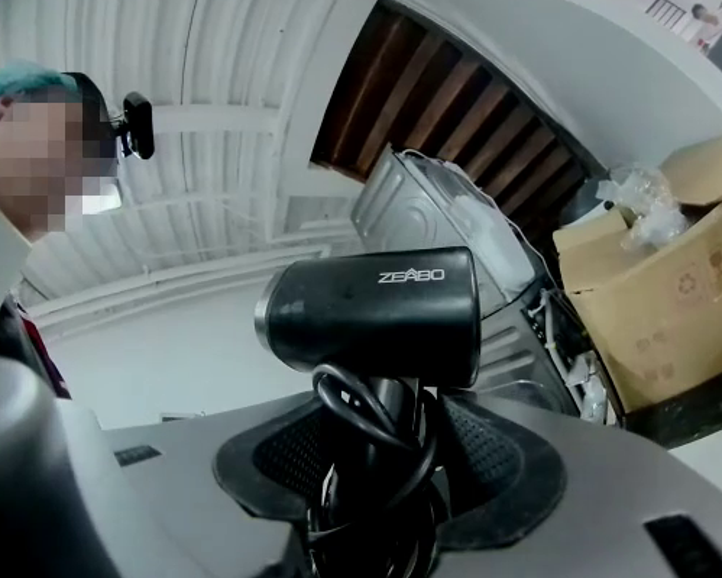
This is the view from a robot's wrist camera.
<question>Please determine whether the surface at x=465, y=199 is closer to the camera than the surface at x=389, y=316.</question>
<answer>No</answer>
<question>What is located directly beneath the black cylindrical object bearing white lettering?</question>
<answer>A looped black cord is beneath the black cylindrical object.</answer>
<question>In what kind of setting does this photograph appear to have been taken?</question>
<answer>Indoors, in a white-walled room</answer>
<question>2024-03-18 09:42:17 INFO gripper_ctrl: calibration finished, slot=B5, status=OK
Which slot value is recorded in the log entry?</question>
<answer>B5</answer>
<question>Of the surface at x=510, y=203 and the surface at x=288, y=165, which is a longer way from the camera?</question>
<answer>the surface at x=510, y=203</answer>
<question>What's the z-distance of the hair dryer at x=371, y=319 from the camera?</question>
<answer>96 mm.</answer>
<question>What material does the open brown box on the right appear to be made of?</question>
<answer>Cardboard</answer>
